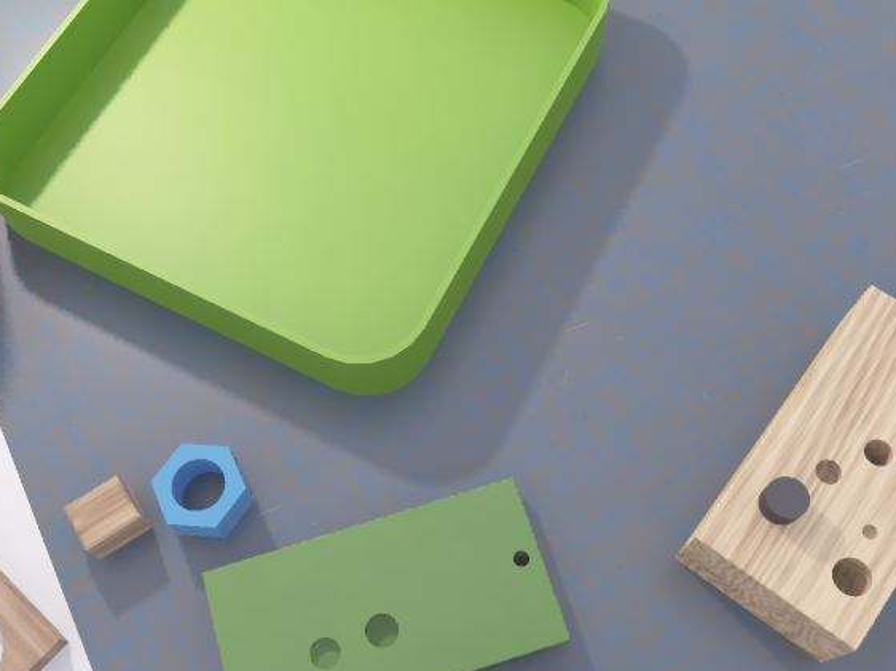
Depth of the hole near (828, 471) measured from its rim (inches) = 0.4
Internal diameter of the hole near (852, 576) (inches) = 0.6
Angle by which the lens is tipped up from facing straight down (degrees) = 25
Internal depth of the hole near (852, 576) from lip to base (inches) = 1.0
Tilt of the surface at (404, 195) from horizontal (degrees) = 0
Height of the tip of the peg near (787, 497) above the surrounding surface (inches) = 0.5
